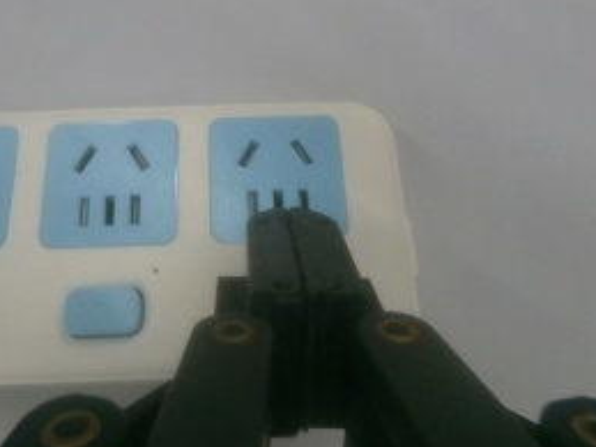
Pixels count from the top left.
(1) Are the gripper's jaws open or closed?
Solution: They are closed
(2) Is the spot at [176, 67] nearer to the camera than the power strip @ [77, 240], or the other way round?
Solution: The power strip @ [77, 240].
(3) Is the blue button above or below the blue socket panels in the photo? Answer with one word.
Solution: Below
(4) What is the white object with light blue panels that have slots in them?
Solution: A power strip
